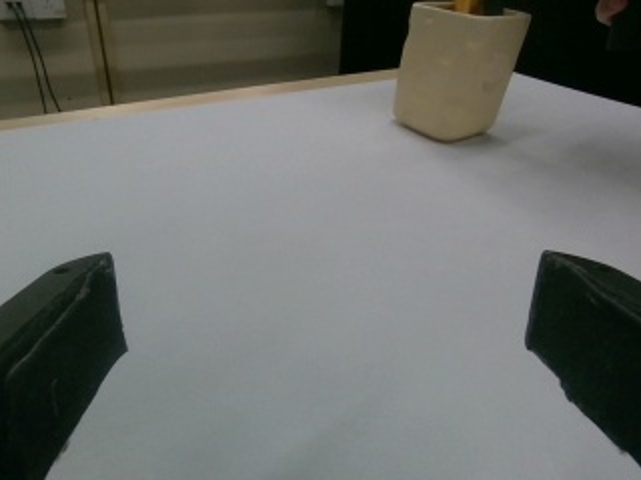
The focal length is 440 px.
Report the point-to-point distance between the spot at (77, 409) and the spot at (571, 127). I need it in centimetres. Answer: About 54.9 centimeters
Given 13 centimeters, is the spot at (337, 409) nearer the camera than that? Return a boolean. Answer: False
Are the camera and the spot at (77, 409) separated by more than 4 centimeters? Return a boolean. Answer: True
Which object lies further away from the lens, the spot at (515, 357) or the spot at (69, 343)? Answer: The spot at (515, 357)
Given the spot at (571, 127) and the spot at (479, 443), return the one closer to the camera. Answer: The spot at (479, 443)
